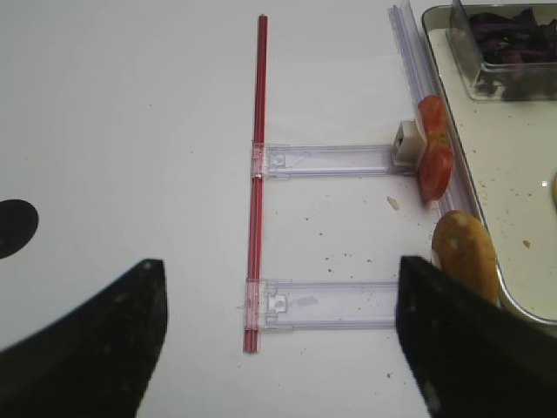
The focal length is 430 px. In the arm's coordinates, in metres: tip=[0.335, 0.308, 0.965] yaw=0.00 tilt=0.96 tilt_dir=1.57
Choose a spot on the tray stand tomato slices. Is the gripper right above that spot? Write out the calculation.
Tray stand tomato slices: at (434, 157)
Spot straight below the gripper: (277, 396)
Gap right in the image ≈ 0.130 m
Gap up in the image ≈ 0.169 m
Image right, in the arm's axes = (cos(yaw), sin(yaw)) = (cos(0.00), sin(0.00)) = (1.000, 0.000)
Image up, in the arm's axes = (-sin(yaw), cos(yaw)) = (0.000, 1.000)
Move = gap right × image right + gap up × image up = 0.130 × (1.000, 0.000) + 0.169 × (0.000, 1.000) = (0.130, 0.169) m
New position = tip + move = (0.335, 0.308) + (0.130, 0.169) = (0.465, 0.477) m
Distance to move = √(0.130² + 0.169²) = 0.213 m
Lined up (within 0.02 m)? 0.213 ≥ 0.02, so no
